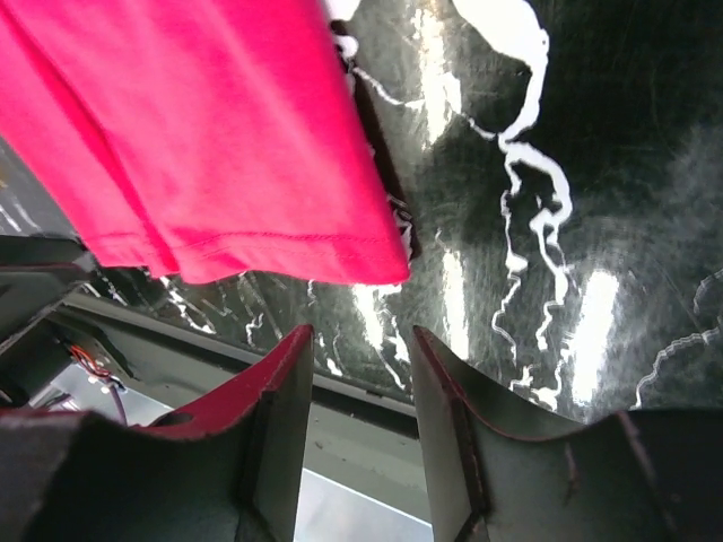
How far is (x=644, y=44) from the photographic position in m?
0.09

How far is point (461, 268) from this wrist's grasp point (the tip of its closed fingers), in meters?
0.04

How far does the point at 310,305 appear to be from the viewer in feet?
0.71

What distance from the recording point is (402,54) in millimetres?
116

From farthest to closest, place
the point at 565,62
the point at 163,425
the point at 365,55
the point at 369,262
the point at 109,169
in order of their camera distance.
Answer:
the point at 109,169 → the point at 369,262 → the point at 365,55 → the point at 565,62 → the point at 163,425

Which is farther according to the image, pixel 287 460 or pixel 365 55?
pixel 365 55

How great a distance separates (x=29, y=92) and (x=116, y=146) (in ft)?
0.15

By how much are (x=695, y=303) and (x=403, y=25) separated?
0.363 ft

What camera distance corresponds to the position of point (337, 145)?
5.25 inches

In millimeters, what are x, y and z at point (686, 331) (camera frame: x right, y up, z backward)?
(96, -17, -131)

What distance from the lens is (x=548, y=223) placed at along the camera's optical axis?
0.423ft

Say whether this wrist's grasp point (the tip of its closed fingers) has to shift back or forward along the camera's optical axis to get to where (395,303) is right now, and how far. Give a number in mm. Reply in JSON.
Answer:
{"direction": "forward", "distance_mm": 36}

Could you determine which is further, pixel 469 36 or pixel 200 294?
pixel 200 294

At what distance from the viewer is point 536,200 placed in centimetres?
12.6

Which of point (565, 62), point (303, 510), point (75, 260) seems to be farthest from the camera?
point (303, 510)

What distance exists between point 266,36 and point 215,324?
0.663ft

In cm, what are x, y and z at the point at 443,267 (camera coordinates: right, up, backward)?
(2.8, 0.3, -15.9)

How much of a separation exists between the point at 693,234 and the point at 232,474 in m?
0.12

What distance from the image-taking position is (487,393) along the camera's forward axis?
0.283 ft

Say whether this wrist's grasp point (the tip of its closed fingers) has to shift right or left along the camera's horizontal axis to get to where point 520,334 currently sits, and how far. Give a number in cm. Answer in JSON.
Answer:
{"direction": "right", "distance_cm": 5.9}

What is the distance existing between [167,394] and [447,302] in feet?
1.20

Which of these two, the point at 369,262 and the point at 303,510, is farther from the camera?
the point at 303,510

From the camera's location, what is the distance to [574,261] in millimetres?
133

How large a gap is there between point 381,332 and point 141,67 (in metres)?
0.14

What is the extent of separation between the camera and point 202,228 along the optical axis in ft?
0.63

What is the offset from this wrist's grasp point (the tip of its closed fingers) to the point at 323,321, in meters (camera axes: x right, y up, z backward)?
(-0.019, -0.003, -0.072)

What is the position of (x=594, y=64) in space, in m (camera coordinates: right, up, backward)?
(0.051, 0.047, -0.098)
